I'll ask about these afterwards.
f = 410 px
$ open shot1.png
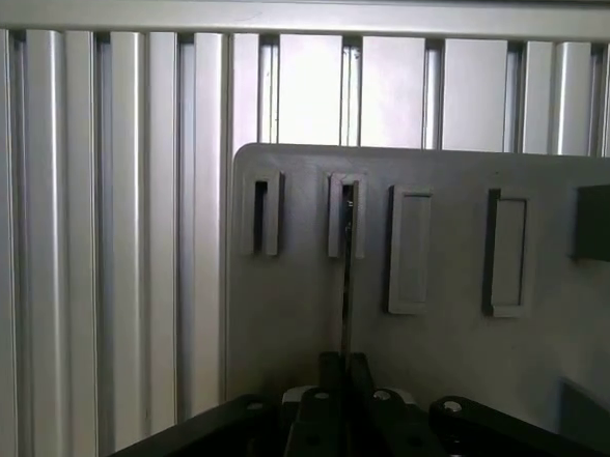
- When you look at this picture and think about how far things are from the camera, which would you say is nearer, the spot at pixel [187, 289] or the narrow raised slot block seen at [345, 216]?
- The narrow raised slot block seen at [345, 216]
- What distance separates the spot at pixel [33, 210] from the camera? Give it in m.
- 0.201 metres
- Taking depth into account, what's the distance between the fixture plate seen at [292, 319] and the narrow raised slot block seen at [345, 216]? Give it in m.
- 0.057 metres
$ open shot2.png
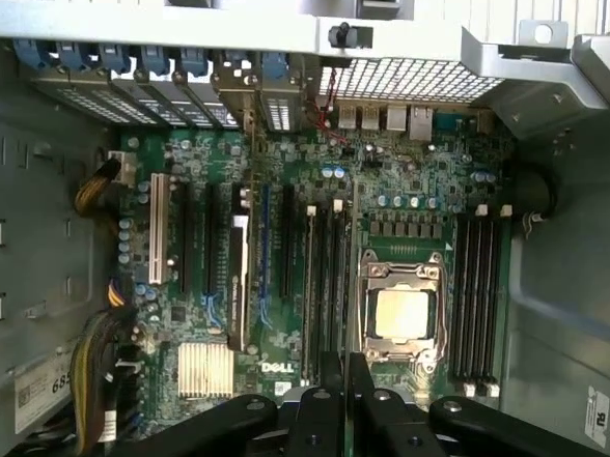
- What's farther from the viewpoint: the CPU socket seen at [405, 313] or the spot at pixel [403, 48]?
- The CPU socket seen at [405, 313]
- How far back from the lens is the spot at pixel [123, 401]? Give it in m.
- 0.315 metres
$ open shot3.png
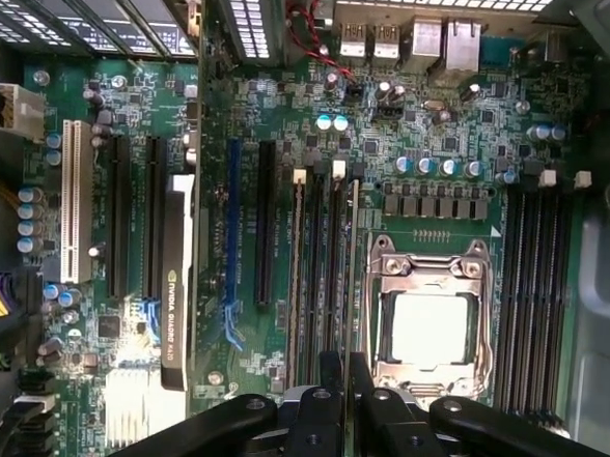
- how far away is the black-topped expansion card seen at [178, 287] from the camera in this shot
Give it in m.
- 0.163 metres
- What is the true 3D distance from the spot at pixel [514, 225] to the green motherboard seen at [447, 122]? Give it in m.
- 0.071 metres
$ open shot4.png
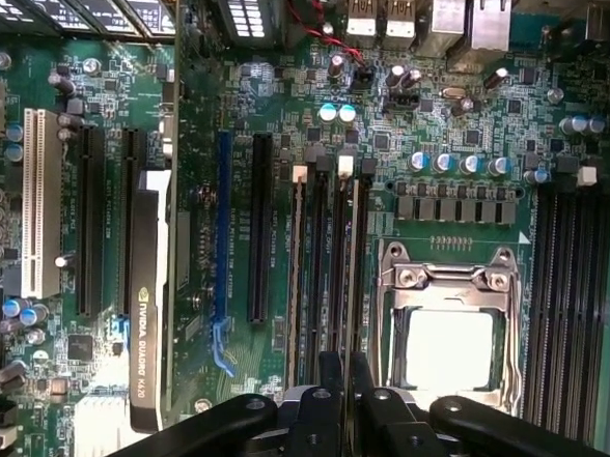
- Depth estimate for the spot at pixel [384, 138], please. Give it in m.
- 0.203 metres
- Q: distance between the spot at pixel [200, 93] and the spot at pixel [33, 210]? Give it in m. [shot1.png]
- 0.100 metres
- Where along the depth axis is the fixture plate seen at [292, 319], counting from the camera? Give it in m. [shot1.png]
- 0.192 metres
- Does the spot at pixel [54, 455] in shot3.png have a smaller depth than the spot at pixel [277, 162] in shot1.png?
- No
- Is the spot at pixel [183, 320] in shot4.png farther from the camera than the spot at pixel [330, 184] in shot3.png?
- No
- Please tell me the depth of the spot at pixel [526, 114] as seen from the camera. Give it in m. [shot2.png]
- 0.255 metres
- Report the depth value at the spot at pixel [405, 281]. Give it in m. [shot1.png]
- 0.182 metres
